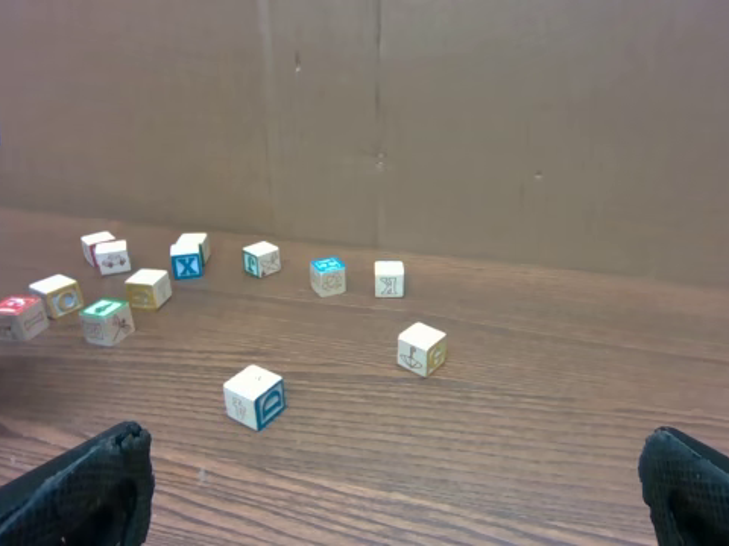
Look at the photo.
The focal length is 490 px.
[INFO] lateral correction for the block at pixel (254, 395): Left.
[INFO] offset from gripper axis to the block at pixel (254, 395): Left 11 cm, down 15 cm.
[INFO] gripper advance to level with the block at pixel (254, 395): 20 cm.
